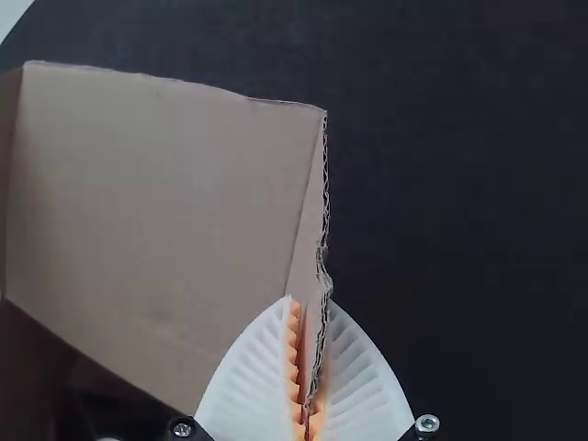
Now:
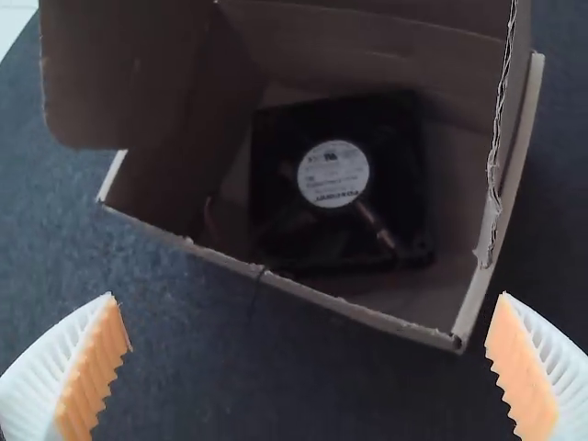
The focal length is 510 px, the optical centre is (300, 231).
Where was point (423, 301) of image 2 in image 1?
out of view
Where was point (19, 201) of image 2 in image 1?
out of view
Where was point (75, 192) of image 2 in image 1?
out of view
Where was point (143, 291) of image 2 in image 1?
out of view
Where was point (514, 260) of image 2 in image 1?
out of view
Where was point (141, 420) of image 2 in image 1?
out of view
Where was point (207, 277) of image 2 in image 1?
out of view
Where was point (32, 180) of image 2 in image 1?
out of view
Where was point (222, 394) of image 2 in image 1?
out of view
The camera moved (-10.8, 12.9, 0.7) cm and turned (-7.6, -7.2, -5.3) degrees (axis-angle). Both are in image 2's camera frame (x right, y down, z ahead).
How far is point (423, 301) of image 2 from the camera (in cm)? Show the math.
Match in image 1: out of view, so can't triangulate
Depth ≈ 25.8 cm
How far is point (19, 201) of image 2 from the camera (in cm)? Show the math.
Match in image 1: out of view, so can't triangulate
Depth ≈ 37.6 cm
